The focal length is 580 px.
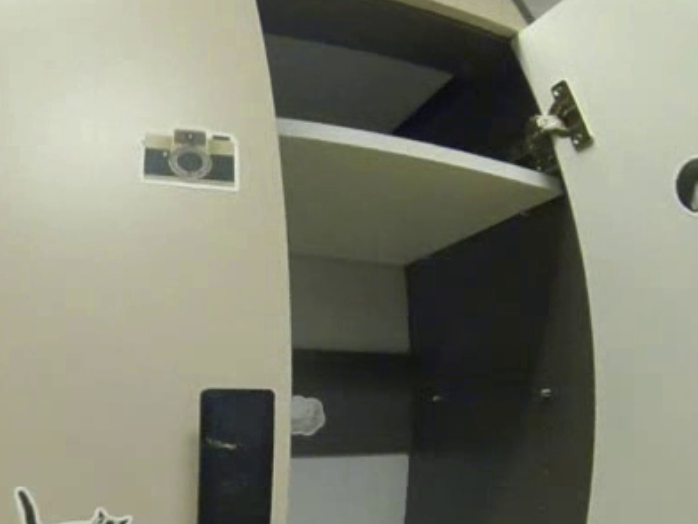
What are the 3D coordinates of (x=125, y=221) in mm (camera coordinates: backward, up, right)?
(-239, 23, -97)

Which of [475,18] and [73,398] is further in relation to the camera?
[475,18]

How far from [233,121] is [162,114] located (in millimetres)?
36

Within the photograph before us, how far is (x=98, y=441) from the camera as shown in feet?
0.664

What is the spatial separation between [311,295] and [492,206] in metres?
0.219

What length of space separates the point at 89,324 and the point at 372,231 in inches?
12.84

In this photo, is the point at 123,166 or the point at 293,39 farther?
the point at 293,39

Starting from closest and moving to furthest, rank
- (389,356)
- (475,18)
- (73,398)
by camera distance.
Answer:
(73,398), (475,18), (389,356)

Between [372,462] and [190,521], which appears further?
[372,462]

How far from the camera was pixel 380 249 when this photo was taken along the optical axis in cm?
57.1

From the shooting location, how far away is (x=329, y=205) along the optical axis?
441 millimetres

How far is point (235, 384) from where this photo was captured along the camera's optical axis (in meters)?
0.236

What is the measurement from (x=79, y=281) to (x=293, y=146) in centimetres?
16.6

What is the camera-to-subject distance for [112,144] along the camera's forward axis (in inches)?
9.83

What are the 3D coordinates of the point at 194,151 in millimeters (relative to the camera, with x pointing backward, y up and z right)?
(-265, 62, -70)

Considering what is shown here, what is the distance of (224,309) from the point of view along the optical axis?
0.244m

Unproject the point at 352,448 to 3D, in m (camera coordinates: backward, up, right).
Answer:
(-0.549, -0.208, 0.011)

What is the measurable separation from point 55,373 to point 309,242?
354 mm

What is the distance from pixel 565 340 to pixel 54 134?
1.181ft

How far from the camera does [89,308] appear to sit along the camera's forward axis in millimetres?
219

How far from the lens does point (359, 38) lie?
0.457 metres

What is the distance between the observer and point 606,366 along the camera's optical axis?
35.3 cm

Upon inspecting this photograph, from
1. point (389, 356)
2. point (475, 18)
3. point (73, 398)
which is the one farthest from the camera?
point (389, 356)
